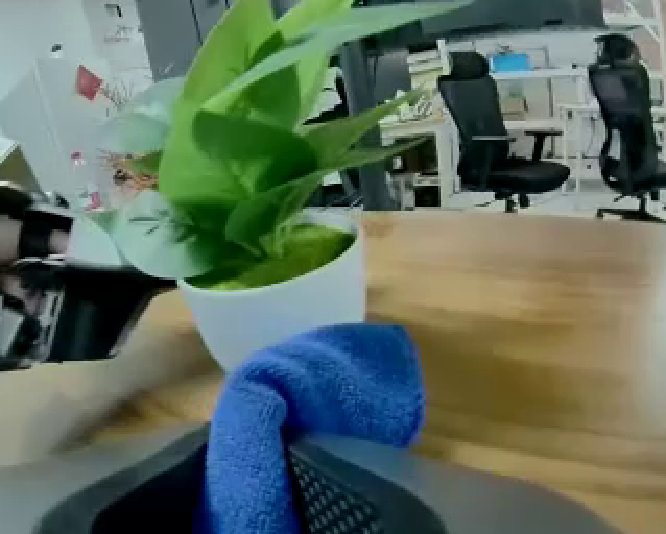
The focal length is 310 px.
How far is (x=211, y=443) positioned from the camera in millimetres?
85

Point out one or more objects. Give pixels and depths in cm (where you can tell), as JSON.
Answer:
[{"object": "blue microfibre cloth", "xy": [312, 389], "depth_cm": 10.3}, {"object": "small white round flower pot", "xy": [282, 309]}]

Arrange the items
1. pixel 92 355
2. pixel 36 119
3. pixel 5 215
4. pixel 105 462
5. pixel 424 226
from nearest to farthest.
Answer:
pixel 105 462 → pixel 5 215 → pixel 92 355 → pixel 424 226 → pixel 36 119

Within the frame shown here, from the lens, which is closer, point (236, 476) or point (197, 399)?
point (236, 476)

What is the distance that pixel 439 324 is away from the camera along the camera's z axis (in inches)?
8.62

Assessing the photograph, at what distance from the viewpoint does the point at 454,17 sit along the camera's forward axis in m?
0.476

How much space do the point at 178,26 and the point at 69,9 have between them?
142.3cm

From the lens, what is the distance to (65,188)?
1.068m

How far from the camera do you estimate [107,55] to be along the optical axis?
1404 millimetres

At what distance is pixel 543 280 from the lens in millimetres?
242

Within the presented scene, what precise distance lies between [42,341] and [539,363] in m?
0.307

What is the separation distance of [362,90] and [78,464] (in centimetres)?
59.8

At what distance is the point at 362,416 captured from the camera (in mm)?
110

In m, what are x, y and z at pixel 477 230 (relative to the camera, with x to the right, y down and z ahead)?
(0.158, -0.039, 0.344)

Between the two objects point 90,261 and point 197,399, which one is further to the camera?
point 197,399

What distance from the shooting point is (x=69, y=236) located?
0.441ft

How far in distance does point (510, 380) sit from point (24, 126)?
1861 mm

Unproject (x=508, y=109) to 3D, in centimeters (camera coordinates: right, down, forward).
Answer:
(164.9, -140.8, 267.7)
